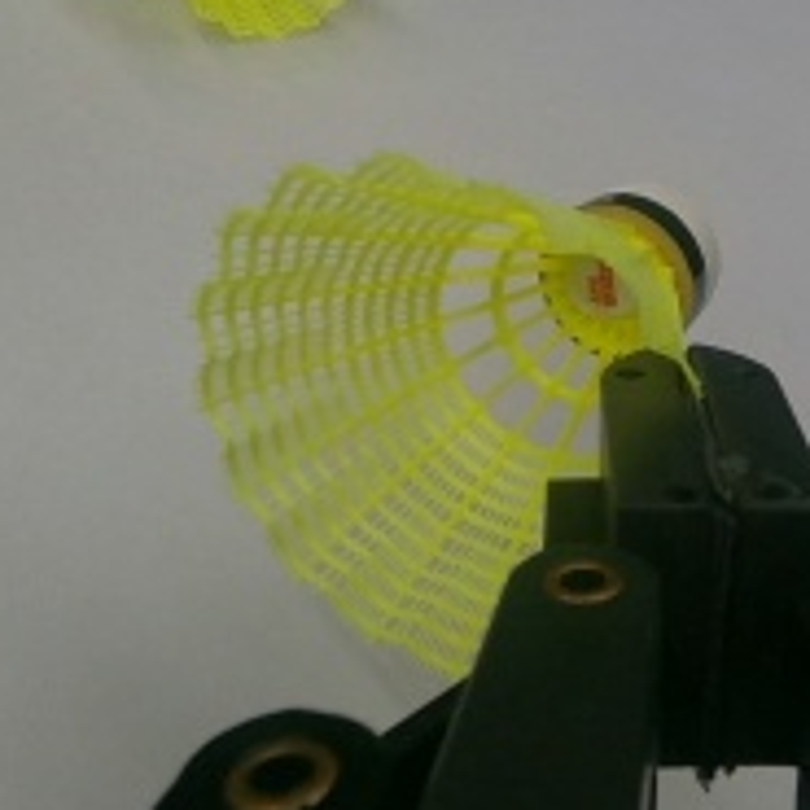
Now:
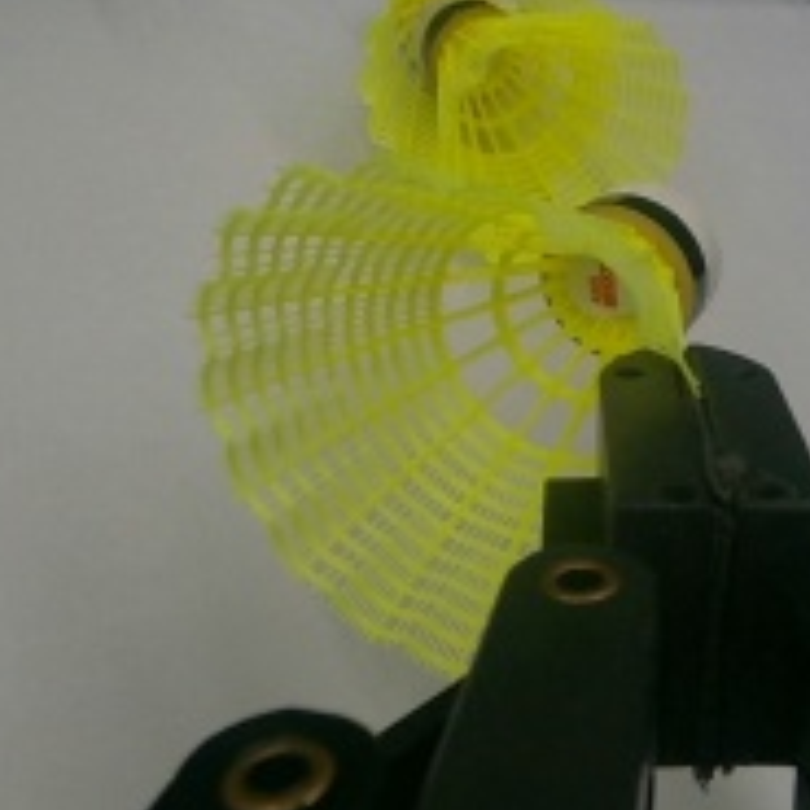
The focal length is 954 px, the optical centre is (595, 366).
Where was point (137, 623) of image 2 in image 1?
out of view
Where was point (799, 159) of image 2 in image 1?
out of view
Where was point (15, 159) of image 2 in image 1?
out of view
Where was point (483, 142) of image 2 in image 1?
out of view
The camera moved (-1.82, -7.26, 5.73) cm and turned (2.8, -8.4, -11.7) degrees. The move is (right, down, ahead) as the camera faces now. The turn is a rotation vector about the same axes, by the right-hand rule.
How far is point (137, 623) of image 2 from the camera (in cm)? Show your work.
Same point in image 1: out of view, so can't triangulate
Estimated depth ≈ 15.4 cm
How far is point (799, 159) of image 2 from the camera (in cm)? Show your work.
Same point in image 1: out of view, so can't triangulate
Estimated depth ≈ 31.6 cm
